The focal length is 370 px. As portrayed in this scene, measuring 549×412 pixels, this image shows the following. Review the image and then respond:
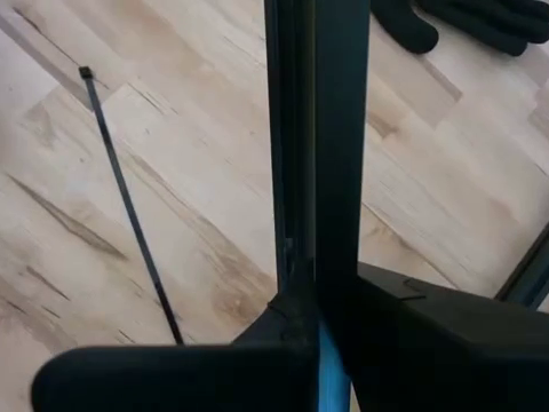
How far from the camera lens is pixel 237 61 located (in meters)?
0.291

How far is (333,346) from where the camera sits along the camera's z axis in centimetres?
8.6

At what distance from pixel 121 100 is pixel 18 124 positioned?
0.237ft

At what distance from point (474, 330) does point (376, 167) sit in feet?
0.838

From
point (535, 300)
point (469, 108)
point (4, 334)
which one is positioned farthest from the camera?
point (469, 108)

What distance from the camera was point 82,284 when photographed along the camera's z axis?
25.8 centimetres

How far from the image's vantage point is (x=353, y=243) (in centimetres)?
7.9

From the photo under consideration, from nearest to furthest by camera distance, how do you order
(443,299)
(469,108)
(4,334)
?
(443,299) → (4,334) → (469,108)

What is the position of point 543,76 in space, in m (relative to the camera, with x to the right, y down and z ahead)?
(0.240, -0.115, 0.317)

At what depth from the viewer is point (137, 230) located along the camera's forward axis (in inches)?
10.51

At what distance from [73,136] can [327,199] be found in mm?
254

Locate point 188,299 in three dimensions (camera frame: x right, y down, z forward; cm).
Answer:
(-6.1, 6.6, 26.4)

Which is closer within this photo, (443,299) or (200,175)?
(443,299)

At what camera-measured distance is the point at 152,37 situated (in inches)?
11.29

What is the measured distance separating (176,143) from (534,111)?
304 millimetres

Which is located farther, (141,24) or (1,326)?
(141,24)

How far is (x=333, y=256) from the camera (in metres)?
0.079

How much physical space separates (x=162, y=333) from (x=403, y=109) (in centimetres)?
25.2

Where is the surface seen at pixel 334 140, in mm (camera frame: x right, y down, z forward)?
(12, -13, 72)

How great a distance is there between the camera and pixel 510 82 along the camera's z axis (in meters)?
0.313

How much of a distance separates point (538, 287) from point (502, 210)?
6.6 cm

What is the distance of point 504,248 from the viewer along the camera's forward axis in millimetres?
294

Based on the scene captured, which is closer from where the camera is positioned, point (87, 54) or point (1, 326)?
point (1, 326)
